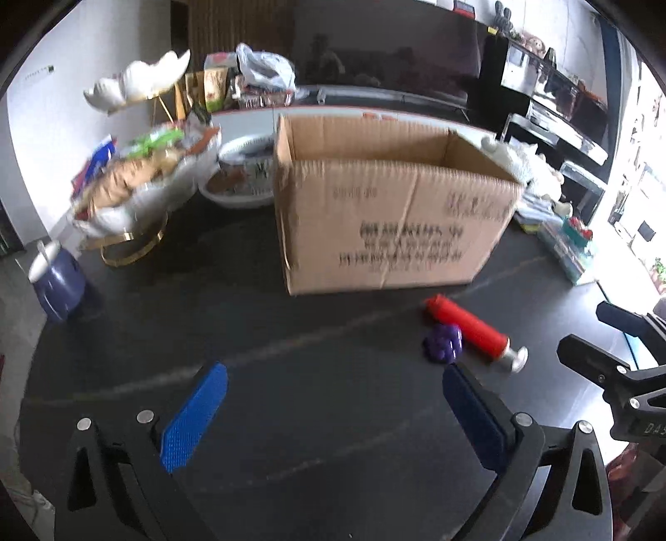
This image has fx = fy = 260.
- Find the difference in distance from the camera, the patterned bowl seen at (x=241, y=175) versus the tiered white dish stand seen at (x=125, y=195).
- 13.5 centimeters
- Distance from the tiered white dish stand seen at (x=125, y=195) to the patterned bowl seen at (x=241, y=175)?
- 18.3 centimeters
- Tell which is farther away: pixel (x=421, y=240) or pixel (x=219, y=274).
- pixel (x=219, y=274)
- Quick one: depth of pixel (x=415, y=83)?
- 115.0 centimeters
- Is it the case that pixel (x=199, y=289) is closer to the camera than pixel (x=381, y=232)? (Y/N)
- N
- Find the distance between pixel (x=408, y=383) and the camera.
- 22.1 centimeters
